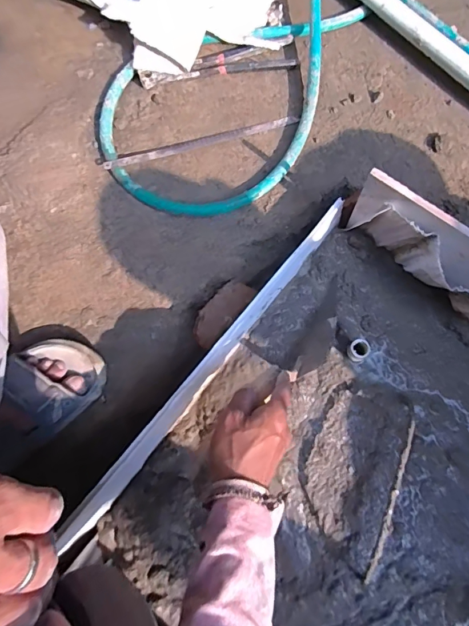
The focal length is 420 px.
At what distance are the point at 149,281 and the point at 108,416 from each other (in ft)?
0.601

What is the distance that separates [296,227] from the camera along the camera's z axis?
0.607 meters

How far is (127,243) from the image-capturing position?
1.980 ft

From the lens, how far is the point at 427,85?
2.020 feet

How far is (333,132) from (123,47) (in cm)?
35.9

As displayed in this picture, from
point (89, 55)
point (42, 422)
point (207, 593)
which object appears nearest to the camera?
point (207, 593)

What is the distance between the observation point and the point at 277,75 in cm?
62.3

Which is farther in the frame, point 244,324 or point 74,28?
point 74,28

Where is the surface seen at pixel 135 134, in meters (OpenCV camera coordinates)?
(-0.150, -0.276, 0.621)

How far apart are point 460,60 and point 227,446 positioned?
627mm

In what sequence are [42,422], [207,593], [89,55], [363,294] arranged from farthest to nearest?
[89,55] > [363,294] > [42,422] > [207,593]

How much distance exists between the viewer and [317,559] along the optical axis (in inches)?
21.22

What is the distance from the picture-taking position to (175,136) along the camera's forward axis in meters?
0.618

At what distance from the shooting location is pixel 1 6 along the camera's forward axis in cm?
65.7

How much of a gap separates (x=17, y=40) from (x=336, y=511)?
0.841 metres

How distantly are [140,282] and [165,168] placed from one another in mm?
174

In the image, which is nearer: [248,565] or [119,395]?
[248,565]

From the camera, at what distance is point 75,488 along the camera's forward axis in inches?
21.94

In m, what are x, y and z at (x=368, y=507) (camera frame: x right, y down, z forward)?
(0.166, 0.231, 0.538)

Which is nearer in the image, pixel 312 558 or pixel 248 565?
pixel 248 565

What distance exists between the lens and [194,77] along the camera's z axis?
619 millimetres

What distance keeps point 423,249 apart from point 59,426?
0.490m

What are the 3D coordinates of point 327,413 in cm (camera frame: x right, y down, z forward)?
(12.4, 12.6, 56.4)
